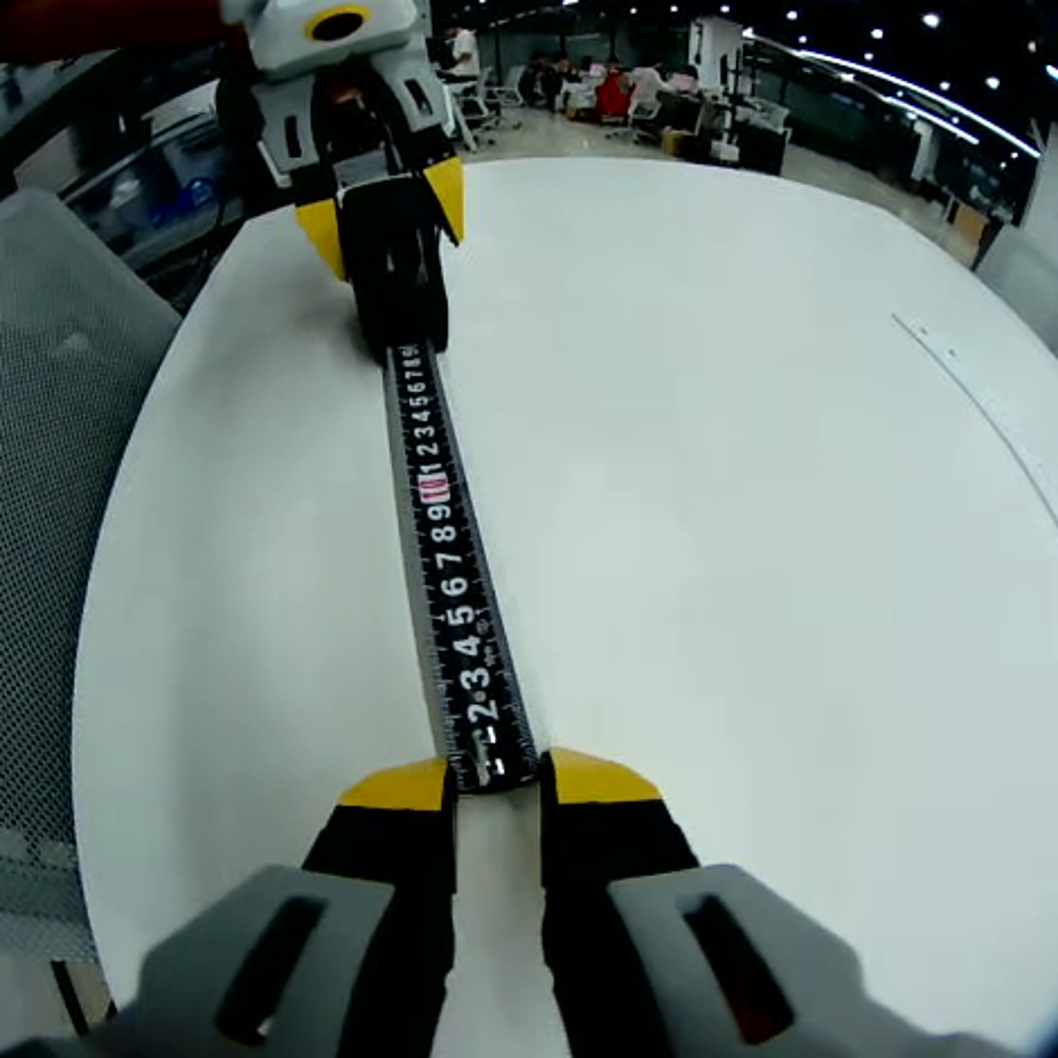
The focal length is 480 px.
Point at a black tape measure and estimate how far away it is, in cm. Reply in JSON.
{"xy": [491, 755], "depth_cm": 11.2}
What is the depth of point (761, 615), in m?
0.148
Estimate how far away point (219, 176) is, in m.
0.777
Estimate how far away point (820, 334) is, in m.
0.248
